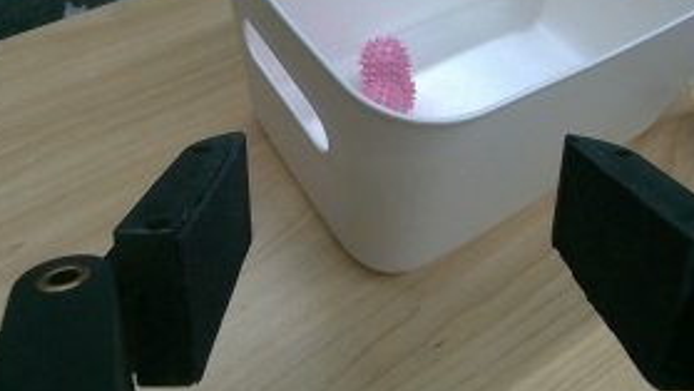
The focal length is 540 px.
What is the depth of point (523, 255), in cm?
31.5
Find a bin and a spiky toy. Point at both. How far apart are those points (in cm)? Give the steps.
Bin: pixel (446, 180), depth ≈ 21.7 cm
Spiky toy: pixel (386, 75), depth ≈ 32.6 cm
Difference across the image ≈ 5.8 cm
Depth difference = 32.6 - 21.7 = 10.9 cm
Total distance = √(difference across the image² + depth difference²) = √(5.8² + 10.9²) = 12.3 cm
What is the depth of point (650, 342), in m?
0.074
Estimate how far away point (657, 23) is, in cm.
34.9
